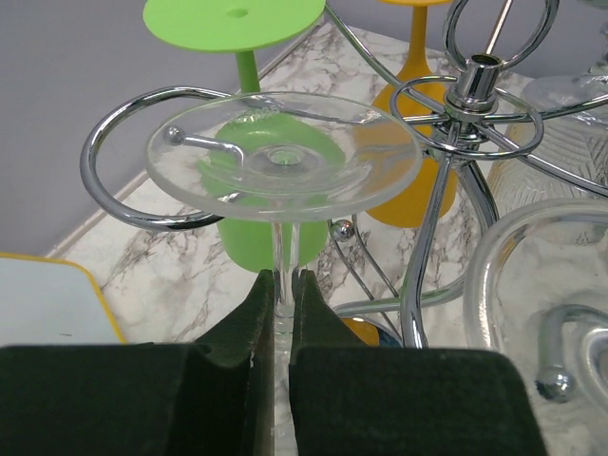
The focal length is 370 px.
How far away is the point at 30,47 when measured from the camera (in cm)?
35.9

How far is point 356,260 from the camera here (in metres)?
0.482

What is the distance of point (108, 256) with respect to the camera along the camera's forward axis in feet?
1.540

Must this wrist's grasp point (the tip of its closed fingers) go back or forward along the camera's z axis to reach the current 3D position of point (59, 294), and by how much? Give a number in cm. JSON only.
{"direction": "forward", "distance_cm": 22.0}

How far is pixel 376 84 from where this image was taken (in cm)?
73.3

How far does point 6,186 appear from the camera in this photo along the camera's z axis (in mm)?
391

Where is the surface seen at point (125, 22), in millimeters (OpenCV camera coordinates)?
(-217, -252, 440)

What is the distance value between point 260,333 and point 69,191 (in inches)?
18.99

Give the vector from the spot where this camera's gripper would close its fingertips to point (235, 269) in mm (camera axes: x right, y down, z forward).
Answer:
(-83, 27, 316)

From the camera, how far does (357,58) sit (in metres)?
0.789

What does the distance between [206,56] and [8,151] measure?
330mm

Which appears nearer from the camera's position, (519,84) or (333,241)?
(333,241)

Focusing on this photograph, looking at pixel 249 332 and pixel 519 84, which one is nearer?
pixel 249 332

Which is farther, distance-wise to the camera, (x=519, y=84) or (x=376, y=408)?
(x=519, y=84)

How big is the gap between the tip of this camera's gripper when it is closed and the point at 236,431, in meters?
0.091

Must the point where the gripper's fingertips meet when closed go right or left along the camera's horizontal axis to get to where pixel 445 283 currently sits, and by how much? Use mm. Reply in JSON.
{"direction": "right", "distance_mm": 180}

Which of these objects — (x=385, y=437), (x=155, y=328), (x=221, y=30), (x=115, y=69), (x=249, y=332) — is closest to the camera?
(x=385, y=437)

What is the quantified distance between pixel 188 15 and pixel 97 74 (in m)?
0.367

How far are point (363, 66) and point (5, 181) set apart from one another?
2.130 ft

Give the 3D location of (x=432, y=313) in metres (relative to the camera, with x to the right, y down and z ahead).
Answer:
(0.149, 0.096, 0.440)

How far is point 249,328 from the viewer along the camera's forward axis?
89mm

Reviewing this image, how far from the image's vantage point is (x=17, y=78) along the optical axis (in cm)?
36.0

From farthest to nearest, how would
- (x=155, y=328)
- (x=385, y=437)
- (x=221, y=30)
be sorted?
(x=155, y=328) → (x=221, y=30) → (x=385, y=437)

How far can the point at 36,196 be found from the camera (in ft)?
1.401

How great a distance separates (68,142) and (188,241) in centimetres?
18.1

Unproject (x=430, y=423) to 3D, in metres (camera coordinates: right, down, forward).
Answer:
(0.010, 0.015, 0.030)

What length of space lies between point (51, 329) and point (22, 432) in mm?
374
